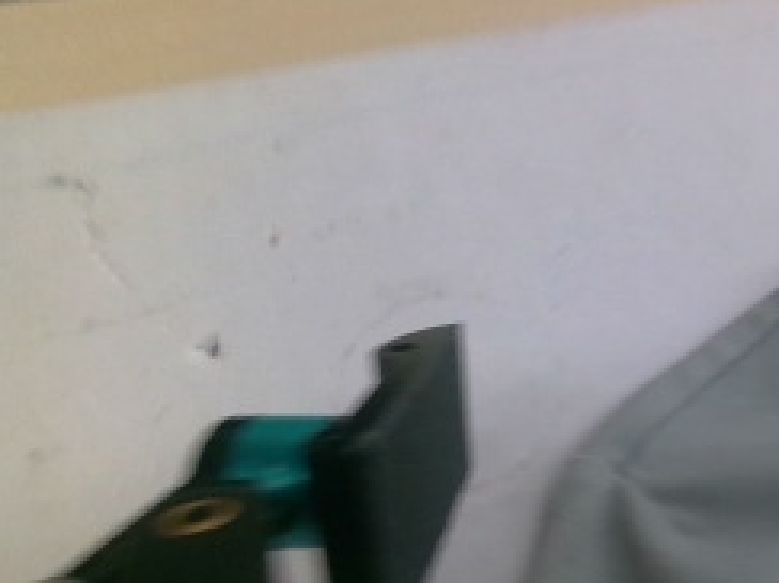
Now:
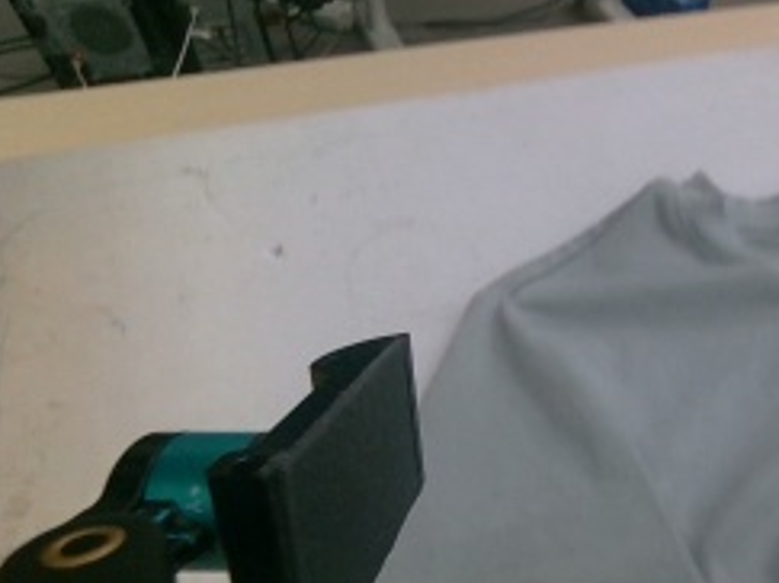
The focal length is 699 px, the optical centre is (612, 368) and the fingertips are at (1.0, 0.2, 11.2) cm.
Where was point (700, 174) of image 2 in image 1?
out of view
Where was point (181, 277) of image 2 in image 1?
[37, 408]
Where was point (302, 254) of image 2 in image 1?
[255, 357]
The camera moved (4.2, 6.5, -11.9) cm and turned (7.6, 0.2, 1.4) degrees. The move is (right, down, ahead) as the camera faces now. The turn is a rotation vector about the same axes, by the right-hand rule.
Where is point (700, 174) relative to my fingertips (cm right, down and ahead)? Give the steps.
Same point in image 1: out of view, so can't triangulate
Depth ≈ 30.4 cm
Right of the camera = (x − centre x) × depth ÷ focal length = (700 − 612) × 30.4 ÷ 699 = 3.8 cm
Down from the camera = (y − centre y) × depth ÷ focal length = (174 − 368) × 30.4 ÷ 699 = -8.4 cm
Offset = (right, down, depth) − fingertips = (3.8, -8.4, 30.4) − (1.0, 0.2, 11.2) = (2.8, -8.6, 19.2) cm
Would closing now pinch that exact spot? no
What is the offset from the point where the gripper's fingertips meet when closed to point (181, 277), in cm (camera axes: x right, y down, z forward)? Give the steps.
Same point in image 1: (37, 408)
Lens distortion: small
Without the rotation = (37, 408) rotated by (-7.6, -0.2, -1.4) degrees = (25, 517)
Shift in y = 517 − 277 = 240 px
Pixels from centre = 517 − 368 = 149 px
Depth = (focal length × move down − pixels from centre × move ahead) ÷ shift = (699 × 6.5 − 149 × (-11.9)) ÷ 240 = (4543.5 − (-1773.1)) ÷ 240 = 6316.6 ÷ 240 = 26.3 cm
Right of the camera ≈ -16.4 cm
Down from the camera ≈ -3.5 cm
Offset = (right, down, depth) − fingertips = (-16.4, -3.5, 26.3) − (1.0, 0.2, 11.2) = (-17.4, -3.7, 15.1) cm
Would closing now pinch that exact spot? no
